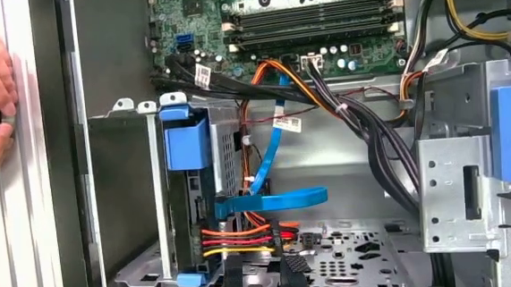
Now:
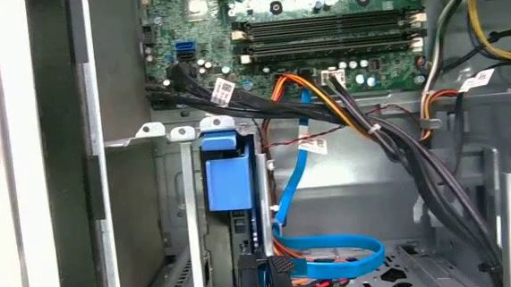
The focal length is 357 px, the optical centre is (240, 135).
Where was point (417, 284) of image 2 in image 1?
[385, 255]
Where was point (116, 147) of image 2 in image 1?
[99, 118]
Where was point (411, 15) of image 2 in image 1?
[389, 1]
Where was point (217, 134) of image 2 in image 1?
[173, 107]
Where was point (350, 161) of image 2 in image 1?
[336, 142]
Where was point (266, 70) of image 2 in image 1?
[253, 57]
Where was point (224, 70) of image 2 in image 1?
[217, 58]
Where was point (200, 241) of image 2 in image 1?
[163, 196]
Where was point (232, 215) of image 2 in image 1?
[188, 174]
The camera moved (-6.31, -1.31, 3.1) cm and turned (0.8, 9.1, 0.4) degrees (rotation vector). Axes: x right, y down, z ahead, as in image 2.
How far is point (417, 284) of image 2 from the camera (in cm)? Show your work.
Match in image 1: (385, 255)
Lens distortion: small
Without the rotation = (385, 255) rotated by (-0.8, -9.1, -0.4) degrees = (324, 254)
Parallax in x = 324 - 417 = -93 px
Pixels from centre = 324 - 240 = 84 px
Depth = (focal length * move right - pixels from centre * move ahead) / parallax = (357 * (-6.31) - 84 * 3.1) / (-93) = (-2252.67 - 260.4) / (-93) = -2513.07 / (-93) = 27.0 cm
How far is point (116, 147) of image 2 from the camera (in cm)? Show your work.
Match in image 1: (99, 118)
Lens distortion: small
Without the rotation = (99, 118) rotated by (-0.8, -9.1, -0.4) degrees = (28, 123)
Parallax in x = 28 - 116 = -88 px
Pixels from centre = 28 - 240 = -212 px
Depth = (focal length * move right - pixels from centre * move ahead) / parallax = (357 * (-6.31) - (-212) * 3.1) / (-88) = (-2252.67 - (-657.2)) / (-88) = -1595.47 / (-88) = 18.1 cm
